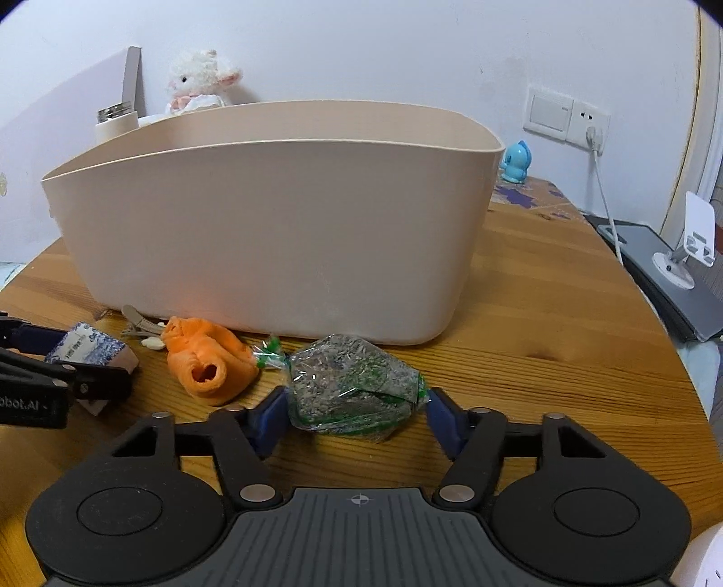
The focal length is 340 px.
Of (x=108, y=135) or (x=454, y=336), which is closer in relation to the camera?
(x=454, y=336)

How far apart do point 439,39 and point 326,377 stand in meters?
0.577

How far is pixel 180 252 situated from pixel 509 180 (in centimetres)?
50.8

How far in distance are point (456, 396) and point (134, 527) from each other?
0.160 meters

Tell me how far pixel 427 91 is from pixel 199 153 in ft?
1.707

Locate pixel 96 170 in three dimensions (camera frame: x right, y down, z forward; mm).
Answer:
(-133, -73, 117)

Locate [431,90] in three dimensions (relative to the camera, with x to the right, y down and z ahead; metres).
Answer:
(0.118, -0.390, 0.477)

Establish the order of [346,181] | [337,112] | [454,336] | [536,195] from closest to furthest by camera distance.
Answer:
[346,181], [454,336], [337,112], [536,195]

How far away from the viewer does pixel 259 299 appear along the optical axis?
0.549 feet

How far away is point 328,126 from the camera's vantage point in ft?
0.918

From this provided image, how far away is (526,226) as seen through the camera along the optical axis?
1.147ft

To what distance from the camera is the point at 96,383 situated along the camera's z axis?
0.126 metres

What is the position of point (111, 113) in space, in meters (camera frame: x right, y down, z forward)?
(-0.333, -0.269, 0.290)

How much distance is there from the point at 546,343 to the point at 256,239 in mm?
191

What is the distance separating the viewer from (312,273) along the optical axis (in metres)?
0.153

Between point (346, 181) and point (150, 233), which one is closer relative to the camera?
point (346, 181)

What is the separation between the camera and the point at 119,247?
15.3 cm

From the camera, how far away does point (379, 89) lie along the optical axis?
1.609ft

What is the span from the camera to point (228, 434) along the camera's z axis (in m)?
0.080

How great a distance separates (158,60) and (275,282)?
2.382 feet

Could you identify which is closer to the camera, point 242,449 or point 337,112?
point 242,449

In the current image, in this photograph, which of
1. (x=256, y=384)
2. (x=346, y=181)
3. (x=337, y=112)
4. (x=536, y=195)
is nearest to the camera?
(x=346, y=181)

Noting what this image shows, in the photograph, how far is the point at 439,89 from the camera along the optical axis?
0.472m
